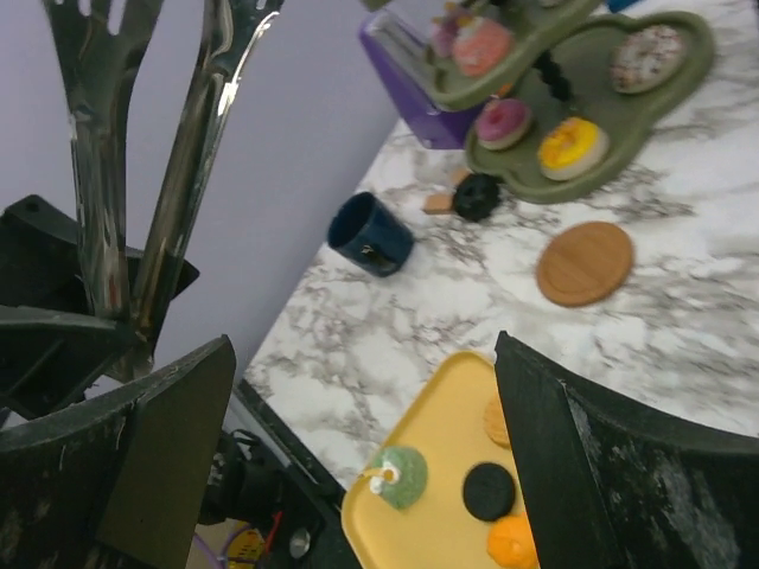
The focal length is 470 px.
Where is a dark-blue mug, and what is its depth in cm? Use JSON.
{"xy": [364, 231], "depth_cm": 57.0}
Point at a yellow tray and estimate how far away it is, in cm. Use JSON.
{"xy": [433, 534], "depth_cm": 40.4}
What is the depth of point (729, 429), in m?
0.300
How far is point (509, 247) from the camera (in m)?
0.511
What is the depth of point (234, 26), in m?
0.197
